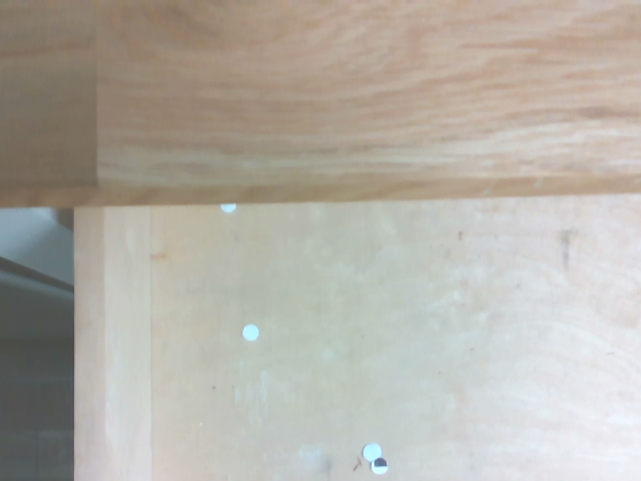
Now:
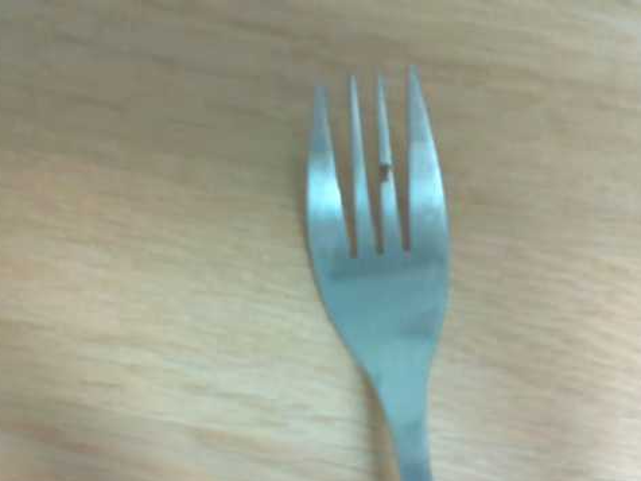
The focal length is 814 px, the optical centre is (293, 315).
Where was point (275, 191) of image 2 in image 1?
out of view
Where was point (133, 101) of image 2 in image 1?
out of view
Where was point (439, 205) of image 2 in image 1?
out of view
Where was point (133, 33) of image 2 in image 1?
out of view
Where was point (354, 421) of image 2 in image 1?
out of view
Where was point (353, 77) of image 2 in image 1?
out of view
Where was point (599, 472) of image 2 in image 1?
out of view
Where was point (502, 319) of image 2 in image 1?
out of view
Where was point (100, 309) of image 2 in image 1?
out of view
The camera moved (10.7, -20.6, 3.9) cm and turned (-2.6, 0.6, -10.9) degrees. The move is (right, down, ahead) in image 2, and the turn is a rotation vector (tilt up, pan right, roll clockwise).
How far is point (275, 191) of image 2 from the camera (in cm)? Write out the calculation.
Match in image 1: out of view, so can't triangulate
Estimated depth ≈ 17.3 cm
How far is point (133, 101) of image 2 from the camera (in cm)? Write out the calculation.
Match in image 1: out of view, so can't triangulate
Estimated depth ≈ 17.4 cm
